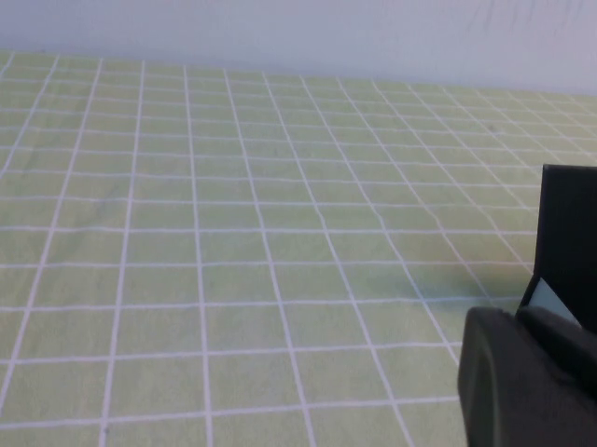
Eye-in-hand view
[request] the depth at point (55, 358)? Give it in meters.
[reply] approx. 0.287m
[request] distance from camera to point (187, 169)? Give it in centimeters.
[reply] approx. 46.9cm
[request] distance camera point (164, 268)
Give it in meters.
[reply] approx. 0.359m
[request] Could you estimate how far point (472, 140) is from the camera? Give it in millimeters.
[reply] approx. 609mm
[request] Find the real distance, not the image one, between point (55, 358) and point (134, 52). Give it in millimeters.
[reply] approx. 446mm
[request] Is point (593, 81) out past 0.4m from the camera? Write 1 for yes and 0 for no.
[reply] 1
